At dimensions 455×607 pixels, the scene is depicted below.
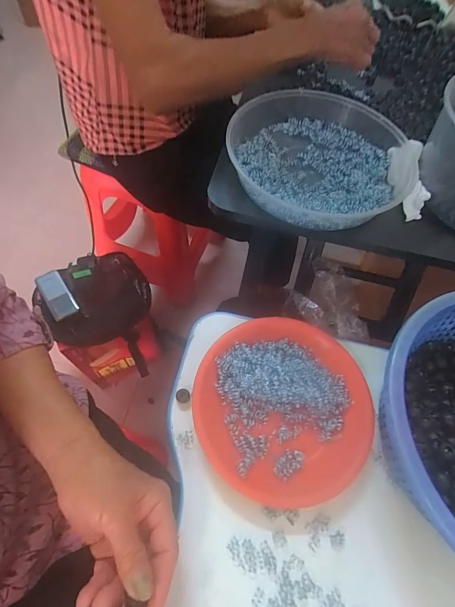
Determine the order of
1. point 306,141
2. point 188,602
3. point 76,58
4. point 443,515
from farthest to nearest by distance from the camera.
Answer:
point 76,58
point 306,141
point 188,602
point 443,515

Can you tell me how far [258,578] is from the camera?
0.30 m

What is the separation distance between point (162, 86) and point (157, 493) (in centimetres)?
46.6

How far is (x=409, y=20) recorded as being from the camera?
0.65 metres

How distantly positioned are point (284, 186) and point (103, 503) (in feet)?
1.23

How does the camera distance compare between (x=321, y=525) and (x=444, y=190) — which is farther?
(x=444, y=190)

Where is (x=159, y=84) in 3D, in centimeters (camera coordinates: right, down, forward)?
(-8.7, -28.2, 41.4)

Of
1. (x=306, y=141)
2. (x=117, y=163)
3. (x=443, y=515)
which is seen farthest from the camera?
(x=117, y=163)

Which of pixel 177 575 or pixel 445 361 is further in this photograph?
pixel 445 361

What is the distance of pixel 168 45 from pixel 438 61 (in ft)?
1.56

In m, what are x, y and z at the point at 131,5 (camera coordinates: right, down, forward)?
(-0.123, -0.380, 0.409)

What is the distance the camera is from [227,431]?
1.163 feet

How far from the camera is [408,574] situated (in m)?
0.31

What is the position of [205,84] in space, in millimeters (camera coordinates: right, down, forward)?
(-28, -274, 401)

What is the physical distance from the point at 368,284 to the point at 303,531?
37.7cm

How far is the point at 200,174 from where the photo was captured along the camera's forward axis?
64.5 cm

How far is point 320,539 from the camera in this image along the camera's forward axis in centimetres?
31.6

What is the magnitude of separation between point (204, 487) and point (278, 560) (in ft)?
0.31

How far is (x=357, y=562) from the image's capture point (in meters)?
0.31

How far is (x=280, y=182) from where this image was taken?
0.40 m

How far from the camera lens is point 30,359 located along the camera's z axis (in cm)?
33.5

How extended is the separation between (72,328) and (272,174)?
20.88 inches

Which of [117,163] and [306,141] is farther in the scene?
[117,163]
